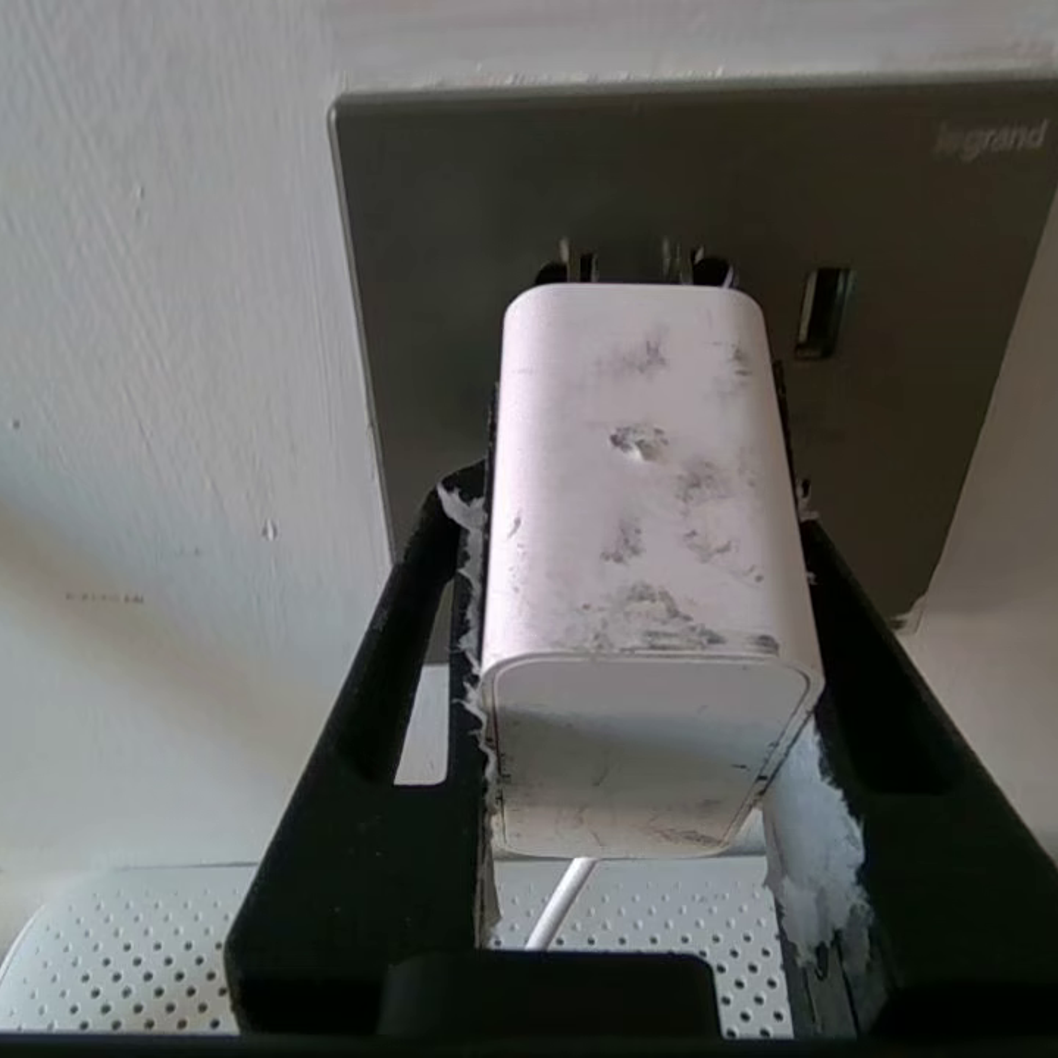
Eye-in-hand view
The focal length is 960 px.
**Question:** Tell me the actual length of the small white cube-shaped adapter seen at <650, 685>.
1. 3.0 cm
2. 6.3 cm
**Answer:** 2.

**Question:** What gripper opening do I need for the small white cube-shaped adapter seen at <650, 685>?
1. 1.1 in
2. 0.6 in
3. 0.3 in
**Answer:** 1.

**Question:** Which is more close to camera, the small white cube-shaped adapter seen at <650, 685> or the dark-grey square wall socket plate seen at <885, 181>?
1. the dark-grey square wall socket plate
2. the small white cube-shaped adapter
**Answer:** 2.

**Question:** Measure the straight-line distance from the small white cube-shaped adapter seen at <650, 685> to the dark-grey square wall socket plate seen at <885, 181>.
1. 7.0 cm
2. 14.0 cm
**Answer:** 1.

